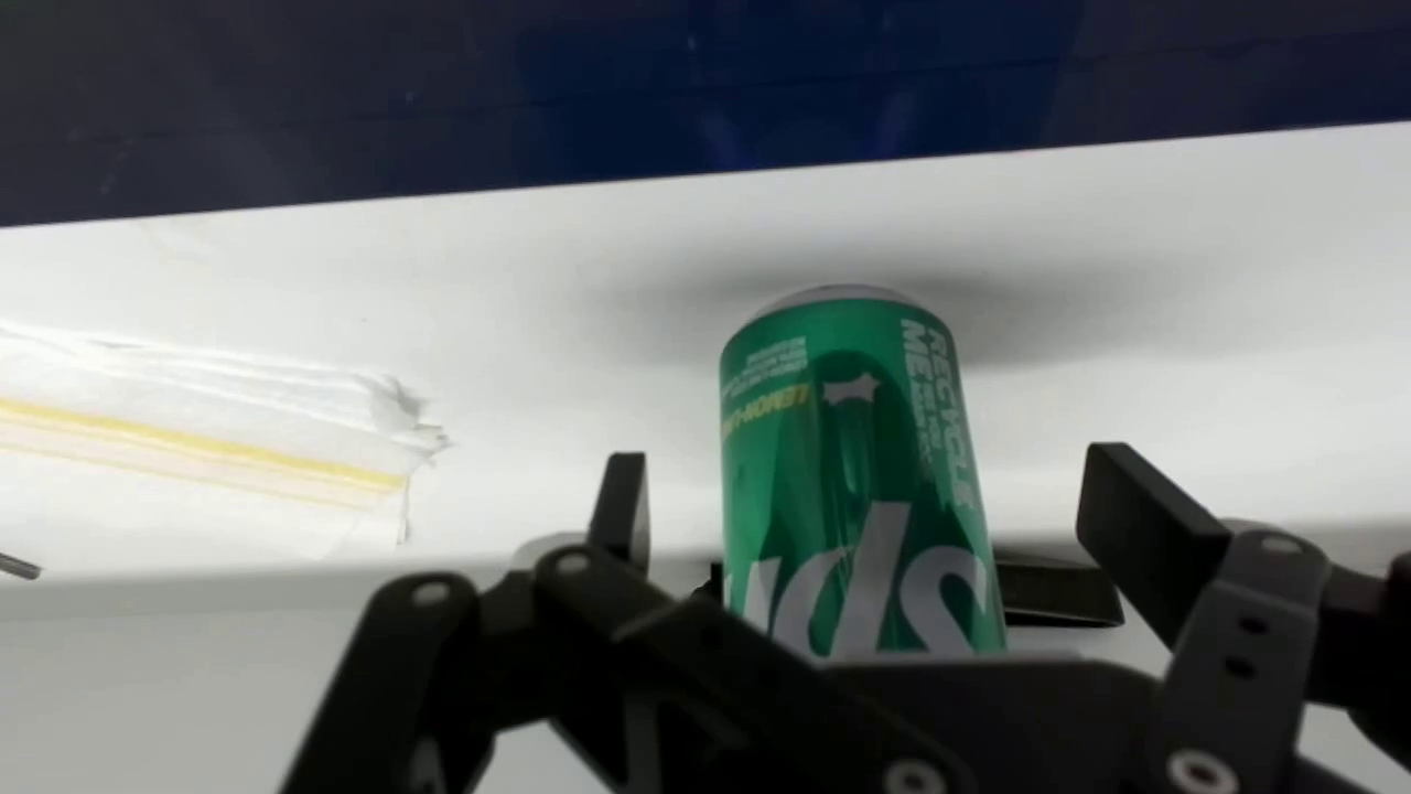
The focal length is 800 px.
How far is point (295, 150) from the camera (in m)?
0.160
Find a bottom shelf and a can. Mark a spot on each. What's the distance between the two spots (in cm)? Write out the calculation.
Bottom shelf: at (497, 264), depth ~ 17.0 cm
Can: at (844, 442), depth ~ 16.0 cm
Gap across the image ~ 8.1 cm
Depth gap = 17.0 - 16.0 = 1.0 cm
Total distance = sqrt(gap across the image**2 + depth gap**2) = sqrt(8.1**2 + 1.0**2) = 8.2 cm
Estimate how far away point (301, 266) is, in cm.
17.0
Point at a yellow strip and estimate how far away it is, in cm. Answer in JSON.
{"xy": [200, 443], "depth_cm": 24.4}
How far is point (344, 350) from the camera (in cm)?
20.1
